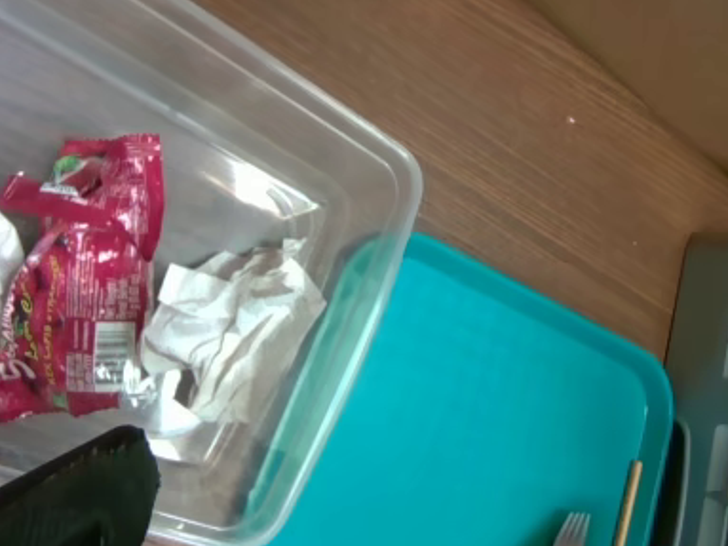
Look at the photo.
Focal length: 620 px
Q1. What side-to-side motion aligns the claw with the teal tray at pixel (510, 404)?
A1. 4.2 centimetres to the right

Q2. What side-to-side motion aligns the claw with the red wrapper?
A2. 17.3 centimetres to the left

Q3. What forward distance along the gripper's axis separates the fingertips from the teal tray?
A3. around 26.6 centimetres

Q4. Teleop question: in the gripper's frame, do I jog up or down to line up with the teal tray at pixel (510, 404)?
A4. down

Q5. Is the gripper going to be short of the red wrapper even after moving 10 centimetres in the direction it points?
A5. yes

